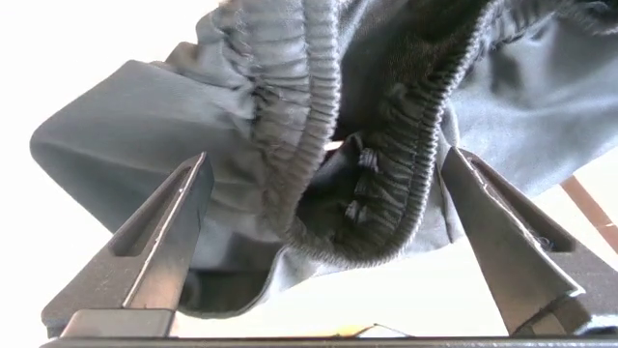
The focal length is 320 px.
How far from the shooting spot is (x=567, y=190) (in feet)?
4.336

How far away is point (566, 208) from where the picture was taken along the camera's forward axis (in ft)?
4.340

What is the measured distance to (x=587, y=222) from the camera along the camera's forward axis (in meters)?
1.294

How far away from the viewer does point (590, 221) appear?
1283mm
